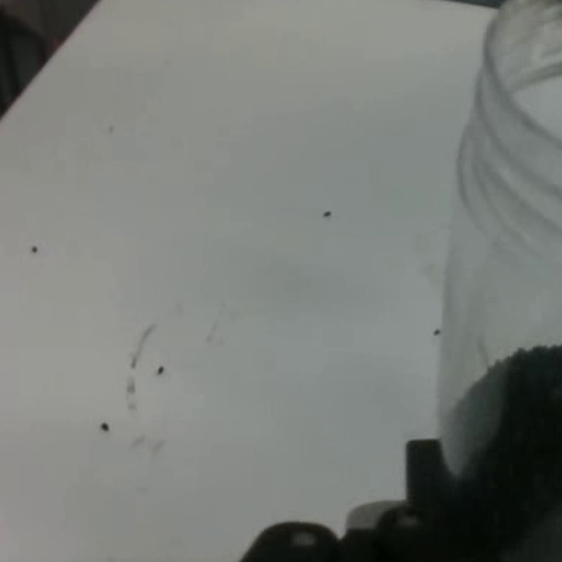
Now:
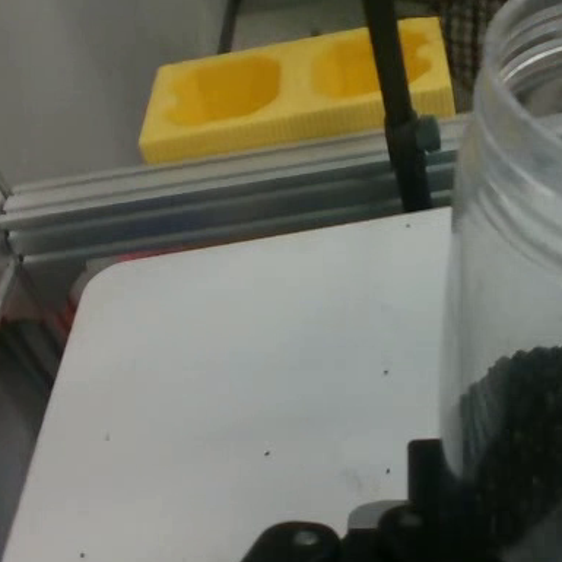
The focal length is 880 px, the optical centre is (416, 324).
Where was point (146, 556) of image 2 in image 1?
[123, 276]
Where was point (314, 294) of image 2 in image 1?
[421, 62]
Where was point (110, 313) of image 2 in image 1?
[151, 1]
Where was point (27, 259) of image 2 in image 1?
out of view
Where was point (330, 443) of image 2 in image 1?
[409, 225]
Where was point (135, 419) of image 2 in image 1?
[151, 120]
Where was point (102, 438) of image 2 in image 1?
[101, 127]
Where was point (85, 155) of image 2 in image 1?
out of view
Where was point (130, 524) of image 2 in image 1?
[111, 233]
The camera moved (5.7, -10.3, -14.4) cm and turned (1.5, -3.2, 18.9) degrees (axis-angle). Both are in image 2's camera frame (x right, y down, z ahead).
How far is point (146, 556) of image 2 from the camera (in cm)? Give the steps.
Same point in image 1: (123, 276)
Lens distortion: small
Corrected for the turn = (123, 276) rotated by (-1.5, 3.2, -18.9) degrees = (180, 387)
Disparity in y = 387 - 556 = -169 px
Pixels from centre = 387 - 324 = 63 px
Depth = (focal length · move down - pixels from centre · move ahead) / disparity = (880 · (-10.3) - 63 · (-14.4)) / (-169) = (-9064 - (-907.2)) / (-169) = -8156.8 / (-169) = 48.3 cm
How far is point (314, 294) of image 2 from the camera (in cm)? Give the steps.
Same point in image 1: (421, 62)
Lens distortion: small
Corrected for the turn = (421, 62) rotated by (-1.5, 3.2, -18.9) degrees = (388, 91)
Disparity in y = 91 - 294 = -203 px
Pixels from centre = 91 - 324 = -233 px
Depth = (focal length · move down - pixels from centre · move ahead) / disparity = (880 · (-10.3) - (-233) · (-14.4)) / (-203) = (-9064 - 3355.2) / (-203) = -12419.2 / (-203) = 61.2 cm
